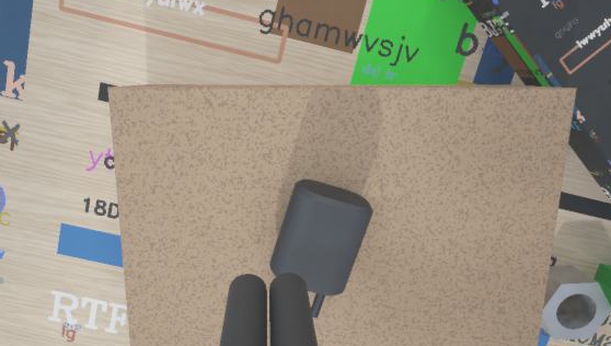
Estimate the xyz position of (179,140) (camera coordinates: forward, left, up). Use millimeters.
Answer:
(163, 60, 16)

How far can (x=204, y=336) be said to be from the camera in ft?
0.630

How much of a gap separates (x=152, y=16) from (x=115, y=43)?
1.06 inches

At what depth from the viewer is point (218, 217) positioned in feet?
0.573

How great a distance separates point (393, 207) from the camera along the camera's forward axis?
180mm

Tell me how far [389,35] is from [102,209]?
8.12 inches

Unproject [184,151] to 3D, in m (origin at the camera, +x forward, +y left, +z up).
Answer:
(0.165, 0.057, 0.011)

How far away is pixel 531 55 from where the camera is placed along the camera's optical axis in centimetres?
19.4

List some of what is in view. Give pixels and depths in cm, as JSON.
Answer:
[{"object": "nut", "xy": [574, 309], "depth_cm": 25.4}, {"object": "box", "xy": [419, 250], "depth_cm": 18.7}, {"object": "charger", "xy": [321, 238], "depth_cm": 15.3}]

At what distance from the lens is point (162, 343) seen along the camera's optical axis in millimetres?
191

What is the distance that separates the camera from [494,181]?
180 millimetres

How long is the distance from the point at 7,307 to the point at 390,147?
0.268 meters

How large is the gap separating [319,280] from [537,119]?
0.411 ft

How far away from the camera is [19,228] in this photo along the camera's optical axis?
0.725 ft

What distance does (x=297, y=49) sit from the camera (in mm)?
204
